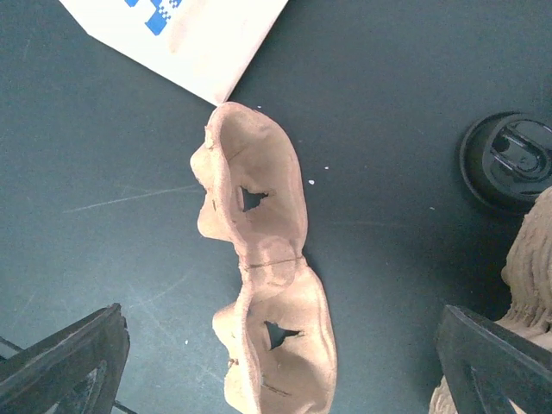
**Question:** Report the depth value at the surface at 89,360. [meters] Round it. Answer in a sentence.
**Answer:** From the viewpoint of this photo, the surface at 89,360 is 0.08 meters away.

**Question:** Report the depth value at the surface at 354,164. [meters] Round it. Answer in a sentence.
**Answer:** From the viewpoint of this photo, the surface at 354,164 is 0.28 meters away.

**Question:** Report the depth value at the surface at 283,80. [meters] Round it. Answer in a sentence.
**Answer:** From the viewpoint of this photo, the surface at 283,80 is 0.29 meters away.

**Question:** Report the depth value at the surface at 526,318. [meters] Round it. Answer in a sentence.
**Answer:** From the viewpoint of this photo, the surface at 526,318 is 0.20 meters away.

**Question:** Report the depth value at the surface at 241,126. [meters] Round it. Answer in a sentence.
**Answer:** From the viewpoint of this photo, the surface at 241,126 is 0.23 meters away.

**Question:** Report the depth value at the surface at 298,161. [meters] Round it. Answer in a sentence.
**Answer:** From the viewpoint of this photo, the surface at 298,161 is 0.28 meters away.

